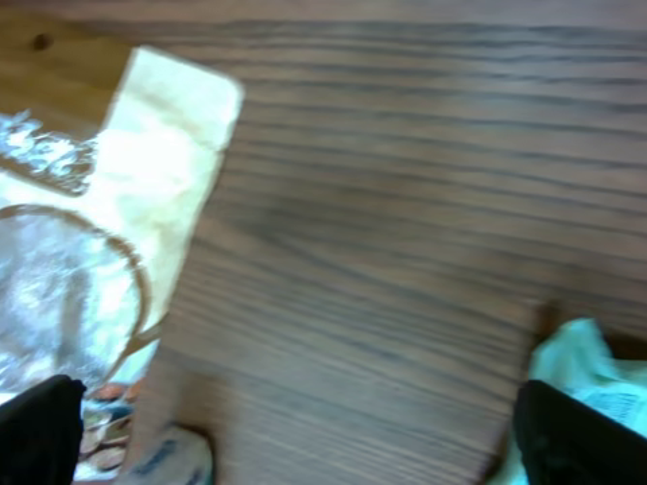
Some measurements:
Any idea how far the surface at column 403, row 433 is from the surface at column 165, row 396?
4.7 in
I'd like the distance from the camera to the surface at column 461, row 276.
6.8 in
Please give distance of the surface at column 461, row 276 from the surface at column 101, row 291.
6.1 in
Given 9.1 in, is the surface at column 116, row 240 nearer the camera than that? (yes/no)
yes
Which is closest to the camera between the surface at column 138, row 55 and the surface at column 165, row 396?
the surface at column 138, row 55
